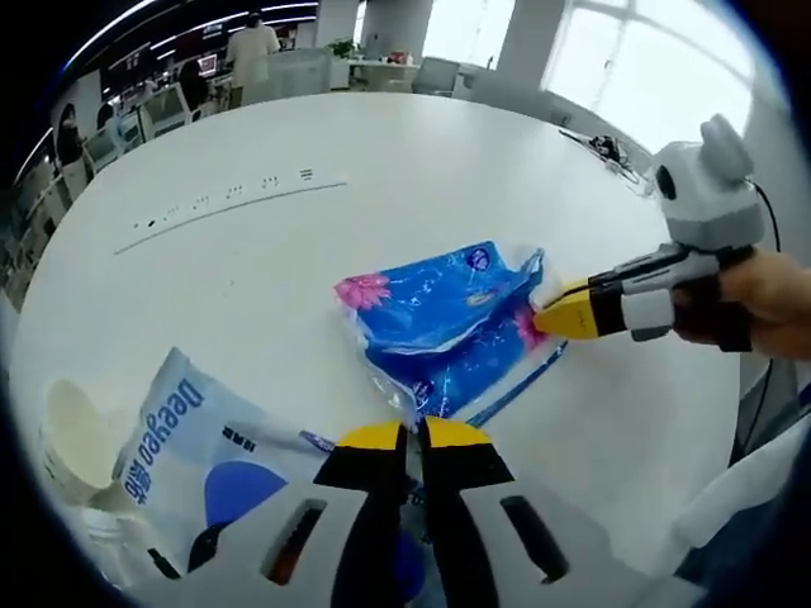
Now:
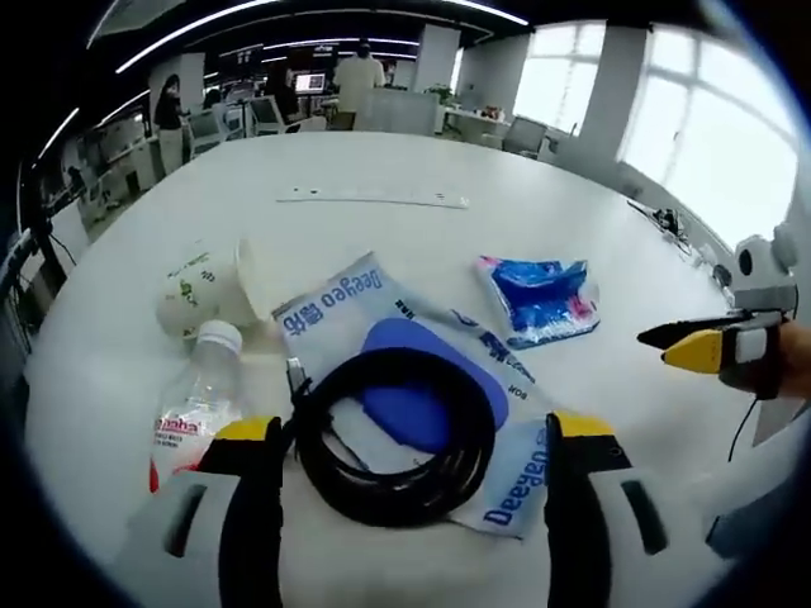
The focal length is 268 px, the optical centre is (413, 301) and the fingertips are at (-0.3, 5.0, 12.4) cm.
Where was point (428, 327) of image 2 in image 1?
[275, 467]
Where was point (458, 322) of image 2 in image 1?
[315, 449]
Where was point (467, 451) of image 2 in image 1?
out of view
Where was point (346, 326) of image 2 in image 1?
[180, 485]
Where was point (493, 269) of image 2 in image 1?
[364, 319]
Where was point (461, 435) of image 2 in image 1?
out of view
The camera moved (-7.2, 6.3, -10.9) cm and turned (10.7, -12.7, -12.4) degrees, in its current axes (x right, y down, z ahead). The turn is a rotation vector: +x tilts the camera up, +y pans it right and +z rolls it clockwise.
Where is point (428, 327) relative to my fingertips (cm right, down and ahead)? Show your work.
Match in image 1: (275, 467)
Lens distortion: too large to triangulate
Depth ≈ 20.3 cm
Right of the camera = (x − centre x) × depth ÷ focal length = (428 − 413) × 20.3 ÷ 268 = 1.1 cm
Down from the camera = (y − centre y) × depth ÷ focal length = (327 − 301) × 20.3 ÷ 268 = 2.0 cm
Offset = (right, down, depth) − fingertips = (1.1, 2.0, 20.3) − (-0.3, 5.0, 12.4) = (1.4, -3.0, 7.9) cm
Between the fingers? no
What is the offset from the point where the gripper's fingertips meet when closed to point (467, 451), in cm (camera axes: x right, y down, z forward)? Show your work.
Match in image 1: out of view, so can't triangulate
Depth ≈ 13.0 cm
Right of the camera ≈ 3.0 cm
Down from the camera ≈ 8.3 cm
Offset = (right, down, depth) − fingertips = (3.0, 8.3, 13.0) − (-0.3, 5.0, 12.4) = (3.3, 3.3, 0.6) cm
Between the fingers? no
